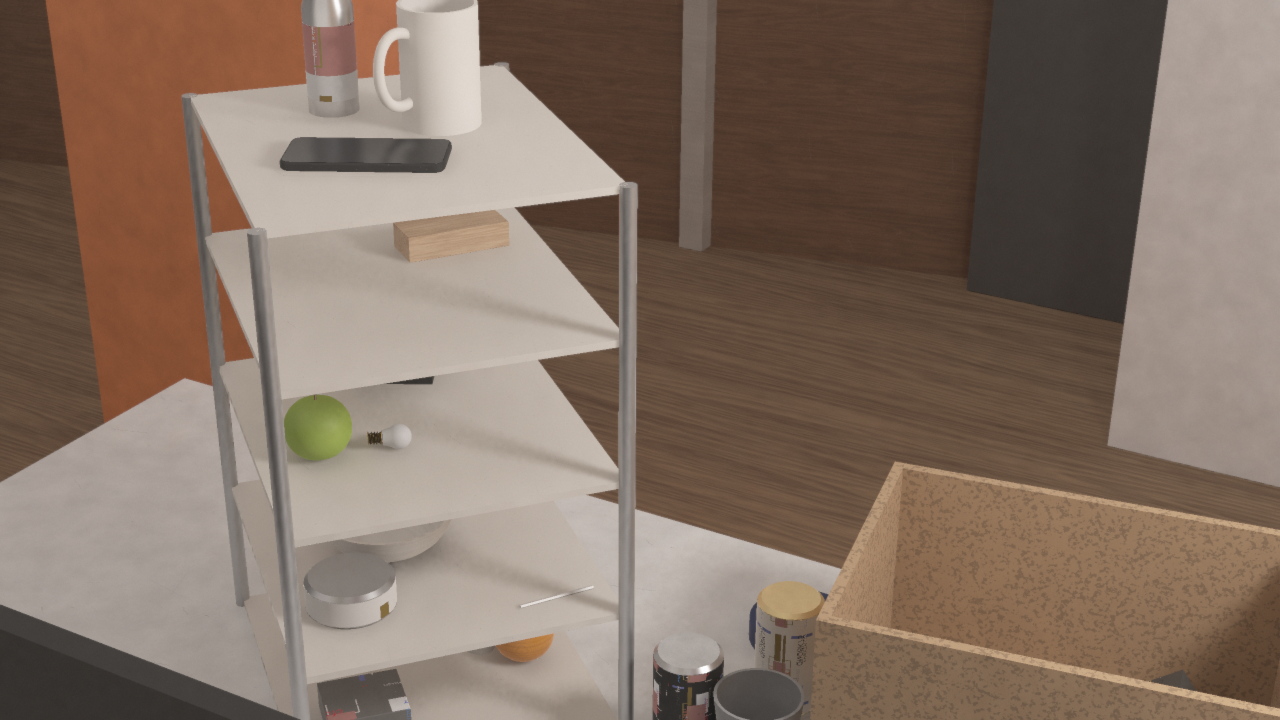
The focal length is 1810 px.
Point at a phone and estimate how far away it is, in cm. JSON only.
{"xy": [366, 155], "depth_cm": 154.3}
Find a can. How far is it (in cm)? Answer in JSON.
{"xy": [350, 590], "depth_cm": 165.8}
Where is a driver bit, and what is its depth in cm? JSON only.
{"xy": [556, 596], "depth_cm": 171.0}
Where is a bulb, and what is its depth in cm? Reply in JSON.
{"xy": [391, 436], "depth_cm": 166.7}
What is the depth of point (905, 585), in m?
1.853
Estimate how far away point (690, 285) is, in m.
4.709
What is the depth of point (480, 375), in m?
1.820
